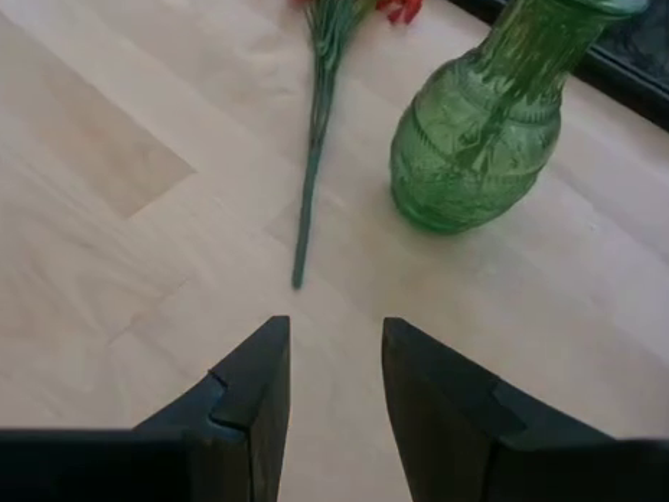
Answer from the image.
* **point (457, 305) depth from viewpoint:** 24.9 cm.
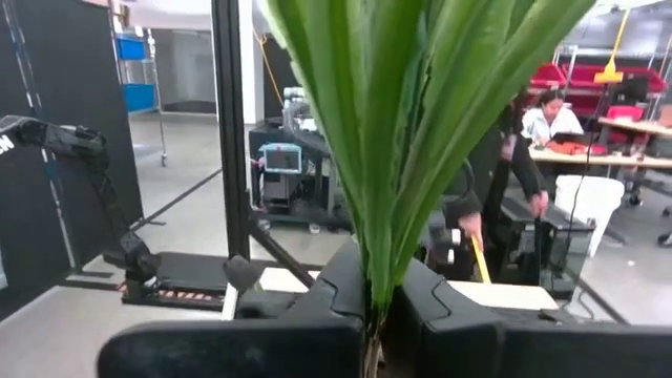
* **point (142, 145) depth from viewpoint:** 453.7 cm.
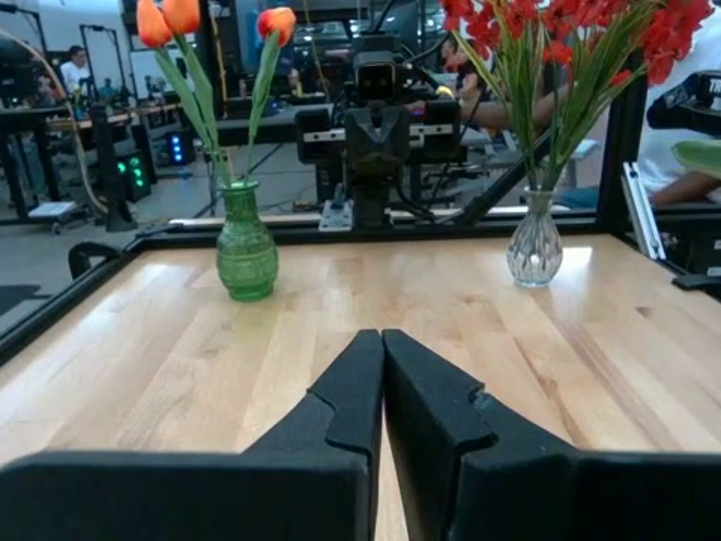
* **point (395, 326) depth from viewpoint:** 49.6 cm.
